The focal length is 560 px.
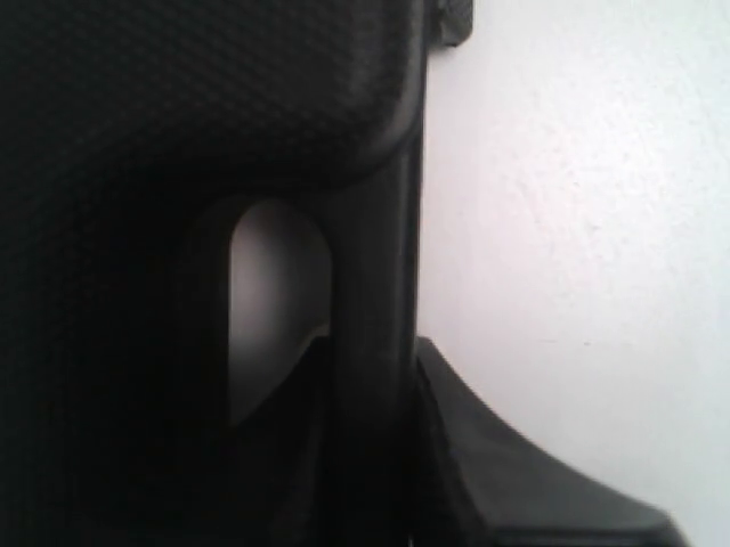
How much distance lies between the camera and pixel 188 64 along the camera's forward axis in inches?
2.70

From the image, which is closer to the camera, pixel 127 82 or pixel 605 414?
pixel 127 82

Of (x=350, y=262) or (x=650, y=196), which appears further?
(x=650, y=196)

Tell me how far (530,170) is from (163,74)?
3.20 inches

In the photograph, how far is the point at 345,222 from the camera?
83mm

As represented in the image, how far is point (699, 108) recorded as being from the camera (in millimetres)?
120

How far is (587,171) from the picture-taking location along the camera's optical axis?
122 mm

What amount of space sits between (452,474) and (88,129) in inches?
2.37

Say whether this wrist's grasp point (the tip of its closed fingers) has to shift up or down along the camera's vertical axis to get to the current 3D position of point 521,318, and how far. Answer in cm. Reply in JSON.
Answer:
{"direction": "up", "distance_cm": 1.8}

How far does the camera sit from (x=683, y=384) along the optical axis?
0.125m

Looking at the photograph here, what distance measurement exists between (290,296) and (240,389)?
0.024 meters

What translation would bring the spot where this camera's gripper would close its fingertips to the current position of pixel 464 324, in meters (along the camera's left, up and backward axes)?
(-0.021, 0.017, -0.007)

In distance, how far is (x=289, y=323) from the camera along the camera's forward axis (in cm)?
12.8

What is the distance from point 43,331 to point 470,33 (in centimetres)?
9.5

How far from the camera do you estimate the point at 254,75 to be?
68 mm

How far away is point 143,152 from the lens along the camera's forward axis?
0.231ft

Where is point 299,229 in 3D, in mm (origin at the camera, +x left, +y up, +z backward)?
(14, 5, -126)

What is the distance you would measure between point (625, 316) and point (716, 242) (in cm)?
2.5

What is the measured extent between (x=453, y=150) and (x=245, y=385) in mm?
70

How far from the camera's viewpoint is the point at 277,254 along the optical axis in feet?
0.415

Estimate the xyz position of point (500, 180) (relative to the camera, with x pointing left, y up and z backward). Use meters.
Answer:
(-0.030, 0.015, -0.123)

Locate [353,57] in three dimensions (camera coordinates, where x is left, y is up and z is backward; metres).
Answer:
(0.001, 0.023, -0.068)

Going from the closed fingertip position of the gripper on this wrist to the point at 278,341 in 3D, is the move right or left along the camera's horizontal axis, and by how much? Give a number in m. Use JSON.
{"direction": "left", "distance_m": 0.021}

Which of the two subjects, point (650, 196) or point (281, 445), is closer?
point (281, 445)

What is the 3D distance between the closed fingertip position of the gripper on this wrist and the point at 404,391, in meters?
0.034
